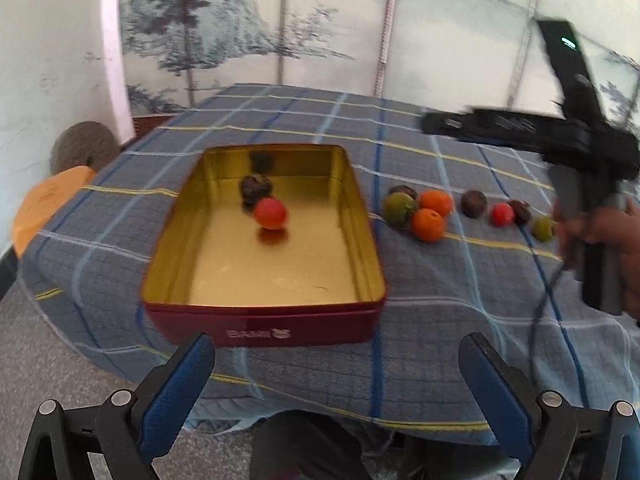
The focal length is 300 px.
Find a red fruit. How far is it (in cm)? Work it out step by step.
Pixel: (269, 212)
Opposite edges: (254, 208), (286, 218)
Size in the image = sqrt((286 - 254)^2 + (218 - 208)^2) = 34 px
Actual size ≈ 3.4 cm
Distance = focal length * actual size / size in the image = 300 * 3.4 / 34 = 30.0 cm
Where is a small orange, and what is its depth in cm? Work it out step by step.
Pixel: (428, 225)
Opposite edges: (412, 217), (443, 233)
Size in the image = sqrt((443 - 412)^2 + (233 - 217)^2) = 35 px
Actual size ≈ 3.7 cm
Distance = focal length * actual size / size in the image = 300 * 3.7 / 35 = 31.7 cm
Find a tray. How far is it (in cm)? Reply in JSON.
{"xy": [234, 281], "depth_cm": 25.4}
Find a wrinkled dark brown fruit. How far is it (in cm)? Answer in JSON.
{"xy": [474, 201], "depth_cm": 35.1}
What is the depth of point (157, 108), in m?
1.346
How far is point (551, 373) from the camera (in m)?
0.202
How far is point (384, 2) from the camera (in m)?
0.771
